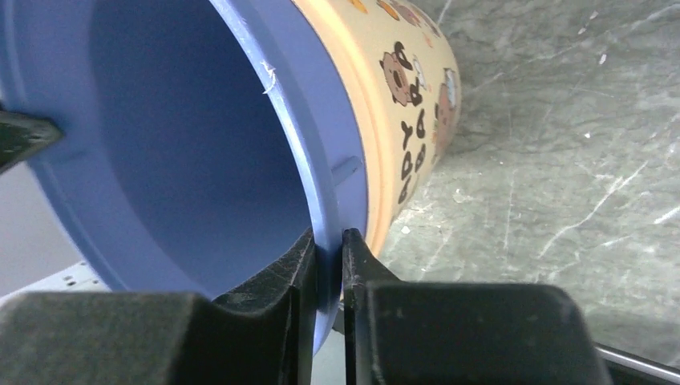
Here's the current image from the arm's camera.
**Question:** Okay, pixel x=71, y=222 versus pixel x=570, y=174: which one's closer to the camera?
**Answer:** Pixel x=71, y=222.

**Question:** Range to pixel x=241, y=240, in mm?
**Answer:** ~263 mm.

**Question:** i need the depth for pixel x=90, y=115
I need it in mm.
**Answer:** ~241 mm.

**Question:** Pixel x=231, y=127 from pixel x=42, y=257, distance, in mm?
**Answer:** ~704 mm.

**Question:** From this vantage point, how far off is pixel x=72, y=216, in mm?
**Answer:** ~247 mm.

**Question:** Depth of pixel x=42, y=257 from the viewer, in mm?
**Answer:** ~704 mm.

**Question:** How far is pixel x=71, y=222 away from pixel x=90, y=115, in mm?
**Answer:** ~78 mm.

